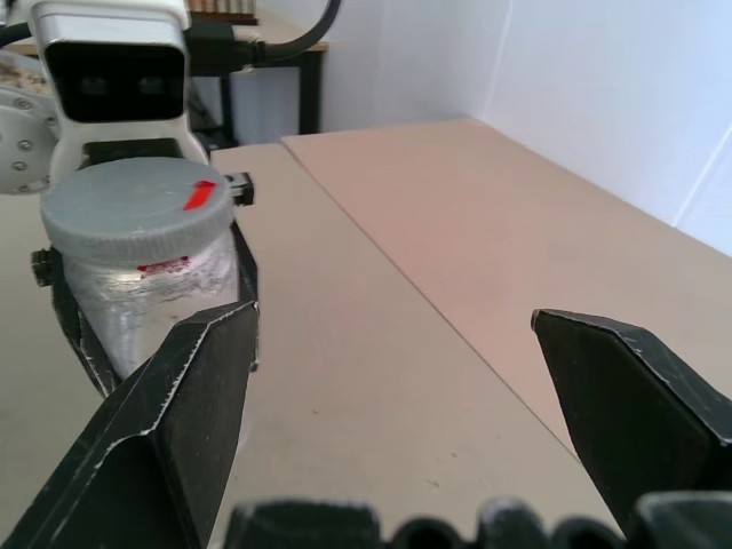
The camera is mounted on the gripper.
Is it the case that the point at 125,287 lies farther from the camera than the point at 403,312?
no
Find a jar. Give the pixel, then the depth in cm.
143,302, 11.8 centimetres
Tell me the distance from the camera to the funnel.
funnel not visible
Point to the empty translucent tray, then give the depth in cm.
empty translucent tray not visible
